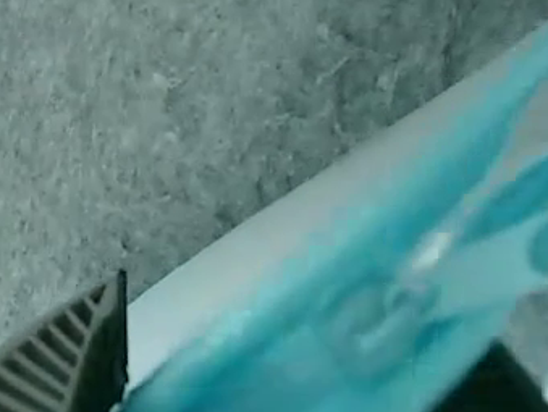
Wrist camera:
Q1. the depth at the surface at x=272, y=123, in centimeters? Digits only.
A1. 28.6

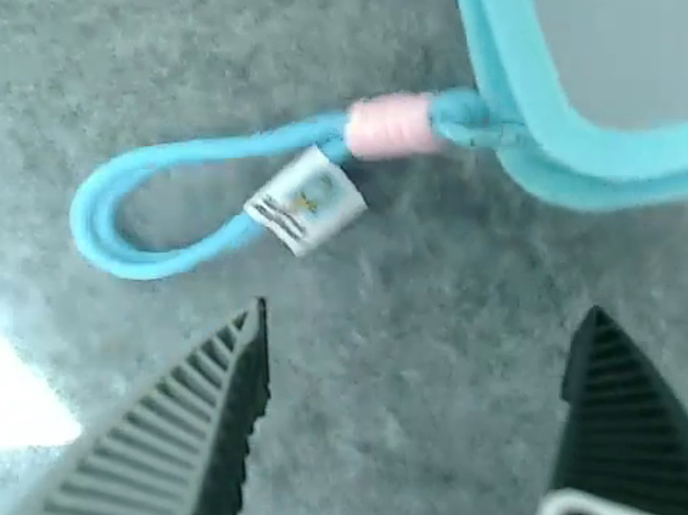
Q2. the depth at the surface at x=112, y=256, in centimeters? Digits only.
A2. 19.8

